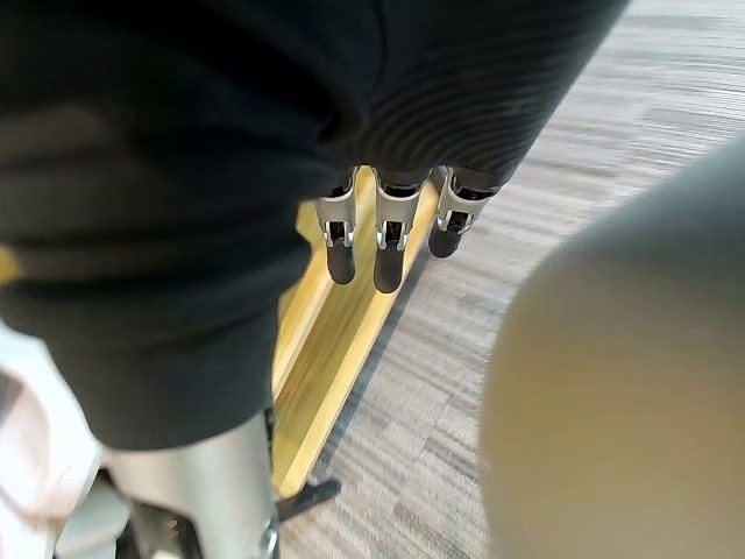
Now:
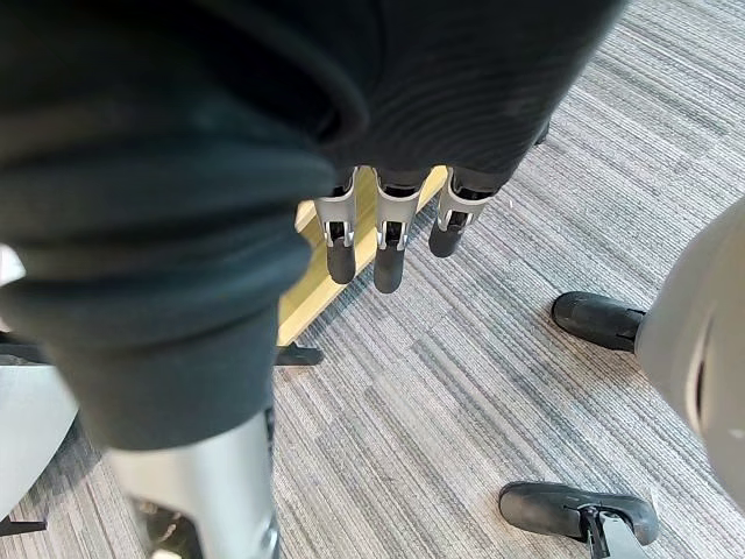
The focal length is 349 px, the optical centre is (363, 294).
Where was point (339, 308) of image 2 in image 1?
[341, 427]
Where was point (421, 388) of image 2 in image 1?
[449, 489]
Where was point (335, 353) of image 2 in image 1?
[352, 476]
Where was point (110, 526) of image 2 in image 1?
out of view
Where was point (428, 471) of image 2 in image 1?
out of view
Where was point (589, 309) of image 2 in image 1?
hidden
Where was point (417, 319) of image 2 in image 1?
[420, 417]
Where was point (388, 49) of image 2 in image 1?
on the gripper
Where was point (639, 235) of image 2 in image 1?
hidden
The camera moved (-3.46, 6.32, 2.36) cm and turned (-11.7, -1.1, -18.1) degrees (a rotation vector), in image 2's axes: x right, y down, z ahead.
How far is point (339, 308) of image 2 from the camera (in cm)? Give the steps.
In image 1: (341, 427)
Lens distortion: small
With the camera's turn undone = (341, 427) rotated by (11.7, 1.1, 18.1) degrees = (321, 340)
Shift in y = 340 - 308 = 32 px
Pixels from centre = 340 - 294 = 46 px
Depth = (focal length × move down - pixels from centre × move ahead) / shift = (349 × 6.32 - 46 × 2.36) / 32 = (2205.68 - 108.56) / 32 = 2097.12 / 32 = 65.5 cm
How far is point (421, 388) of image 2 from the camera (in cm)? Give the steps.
In image 1: (449, 489)
Lens distortion: small
With the camera's turn undone = (449, 489) rotated by (11.7, 1.1, 18.1) degrees = (399, 421)
Shift in y = 421 - 388 = 33 px
Pixels from centre = 421 - 294 = 127 px
Depth = (focal length × move down - pixels from centre × move ahead) / shift = (349 × 6.32 - 127 × 2.36) / 33 = (2205.68 - 299.72) / 33 = 1905.96 / 33 = 57.8 cm
